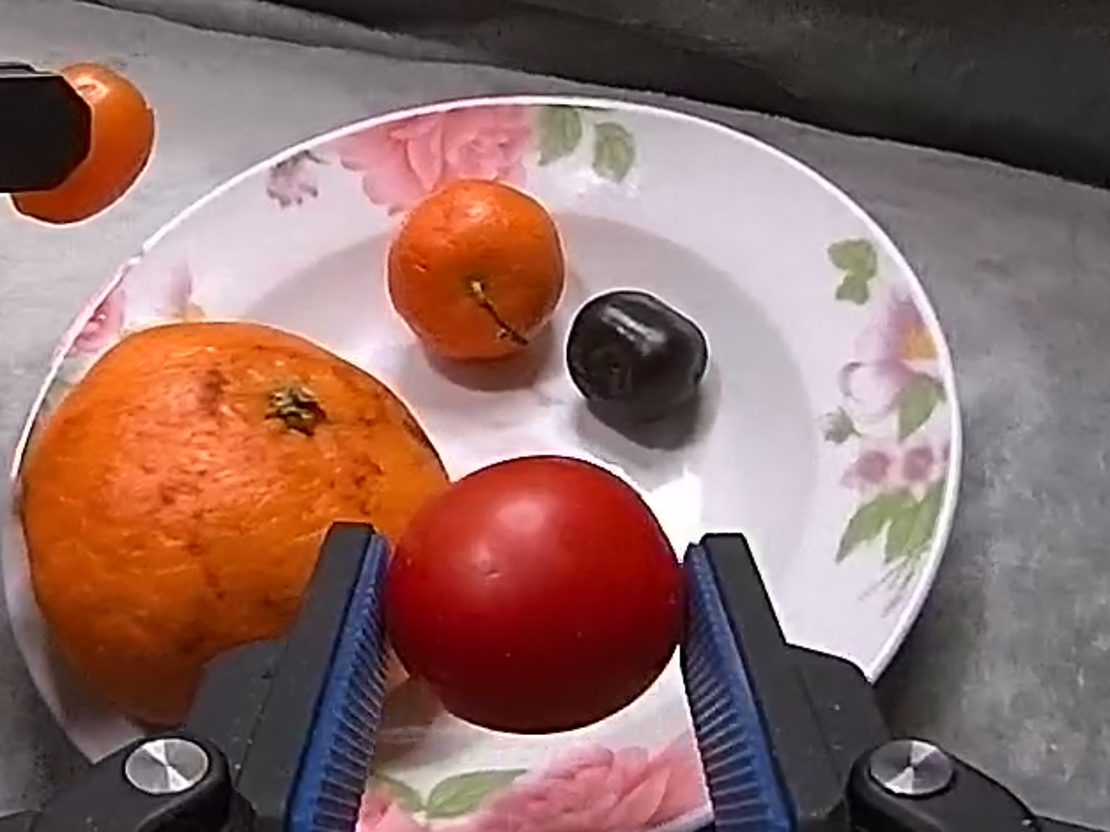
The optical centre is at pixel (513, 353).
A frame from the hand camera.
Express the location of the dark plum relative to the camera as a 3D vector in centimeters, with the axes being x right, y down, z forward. (2.2, 1.4, 20.6)
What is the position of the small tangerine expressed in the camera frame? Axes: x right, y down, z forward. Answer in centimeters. (-1.0, -0.3, 21.8)
